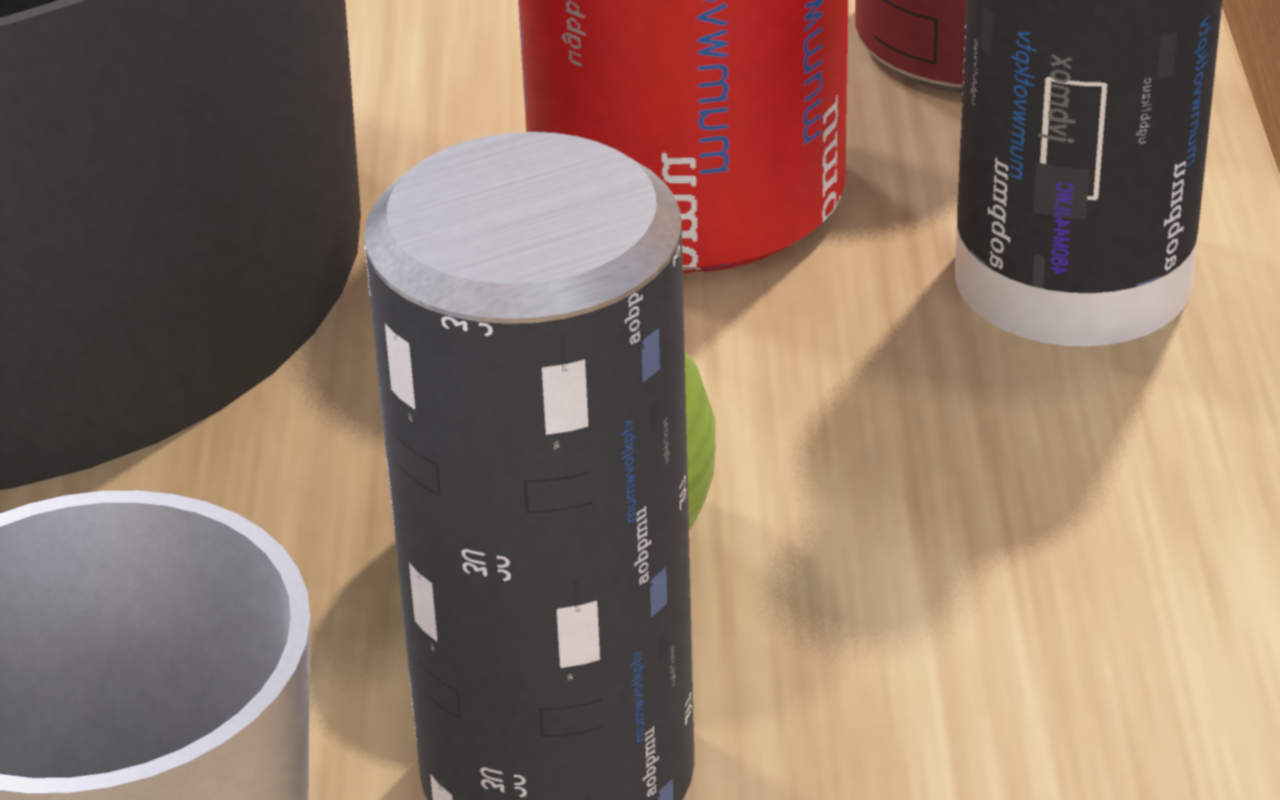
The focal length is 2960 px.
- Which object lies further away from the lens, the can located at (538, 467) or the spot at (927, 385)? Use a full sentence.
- Looking at the can located at (538, 467) and the spot at (927, 385), the one further back is the spot at (927, 385).
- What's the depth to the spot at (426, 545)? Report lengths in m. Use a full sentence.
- The spot at (426, 545) has a depth from the camera of 0.514 m.
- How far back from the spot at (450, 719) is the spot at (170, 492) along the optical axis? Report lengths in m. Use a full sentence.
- Along the depth axis, the spot at (170, 492) lies beyond the spot at (450, 719) by 0.110 m.
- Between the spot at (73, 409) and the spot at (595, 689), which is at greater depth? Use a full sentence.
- Looking at the spot at (73, 409) and the spot at (595, 689), the one further back is the spot at (73, 409).
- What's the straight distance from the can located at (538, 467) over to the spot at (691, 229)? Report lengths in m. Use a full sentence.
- distance from the can located at (538, 467) to the spot at (691, 229) is roughly 0.208 m
